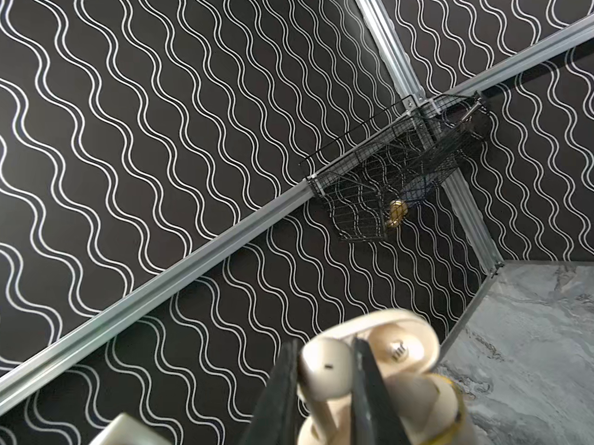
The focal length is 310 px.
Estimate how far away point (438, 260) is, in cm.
71.8
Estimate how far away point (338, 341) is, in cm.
8.7
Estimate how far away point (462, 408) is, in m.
0.09
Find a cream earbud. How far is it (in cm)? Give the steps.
Location: (326, 355)
Endpoints: (323, 441), (326, 337)
Span in pixels = √((326 − 323)² + (441 − 337)²) = 104 px
Physical span ≈ 2.6 cm
Distance from the camera = focal length × physical span ÷ span in pixels = 310 × 2.6 ÷ 104 = 7.8 cm
